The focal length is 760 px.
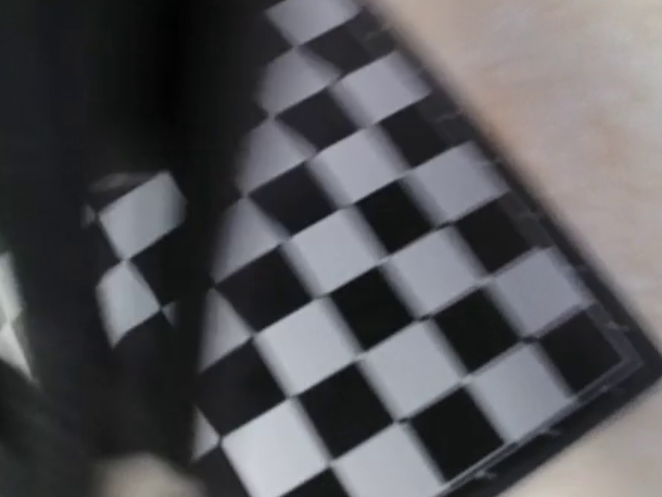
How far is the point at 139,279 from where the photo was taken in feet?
1.095

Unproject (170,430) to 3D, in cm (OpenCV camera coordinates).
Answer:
(-2.5, 2.8, 11.4)

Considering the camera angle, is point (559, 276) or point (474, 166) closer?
point (559, 276)

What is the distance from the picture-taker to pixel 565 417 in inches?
11.70

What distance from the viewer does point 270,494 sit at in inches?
11.44

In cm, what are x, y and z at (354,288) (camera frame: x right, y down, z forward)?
(1.0, 1.7, 32.6)

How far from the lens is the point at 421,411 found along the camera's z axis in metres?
0.302

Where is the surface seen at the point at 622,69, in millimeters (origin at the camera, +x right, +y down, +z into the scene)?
(157, -96, 391)

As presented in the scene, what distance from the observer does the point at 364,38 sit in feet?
1.267

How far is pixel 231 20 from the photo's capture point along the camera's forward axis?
0.383 ft

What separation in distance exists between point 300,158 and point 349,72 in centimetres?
5.6

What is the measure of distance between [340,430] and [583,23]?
0.862ft

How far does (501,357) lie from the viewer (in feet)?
1.016

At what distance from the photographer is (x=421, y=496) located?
287mm

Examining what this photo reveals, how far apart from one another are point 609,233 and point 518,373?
9.1 cm

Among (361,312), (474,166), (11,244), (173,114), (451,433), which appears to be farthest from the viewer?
(474,166)

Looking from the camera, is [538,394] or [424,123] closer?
[538,394]

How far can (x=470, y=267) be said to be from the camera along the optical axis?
0.328 m

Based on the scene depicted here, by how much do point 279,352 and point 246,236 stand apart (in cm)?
5.7

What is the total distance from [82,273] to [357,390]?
225 mm

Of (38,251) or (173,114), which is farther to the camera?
(173,114)

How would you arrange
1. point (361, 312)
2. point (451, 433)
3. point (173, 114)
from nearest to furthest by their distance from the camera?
1. point (173, 114)
2. point (451, 433)
3. point (361, 312)
